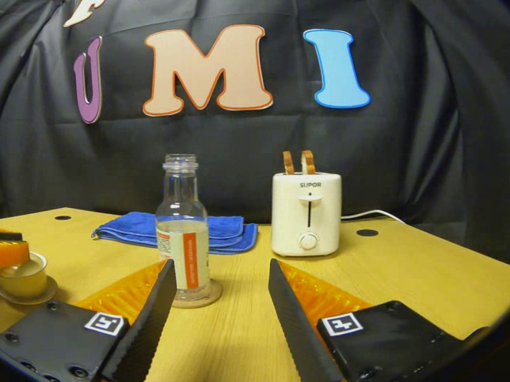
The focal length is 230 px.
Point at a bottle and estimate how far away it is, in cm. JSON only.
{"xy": [183, 242], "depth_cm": 23.6}
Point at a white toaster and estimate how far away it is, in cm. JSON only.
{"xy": [304, 193], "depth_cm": 37.5}
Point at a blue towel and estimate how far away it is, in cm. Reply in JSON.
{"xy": [231, 236], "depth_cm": 47.6}
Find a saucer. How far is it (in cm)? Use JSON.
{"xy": [52, 285], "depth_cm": 20.2}
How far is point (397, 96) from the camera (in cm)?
54.1
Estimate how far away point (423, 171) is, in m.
0.520
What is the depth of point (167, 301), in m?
0.111
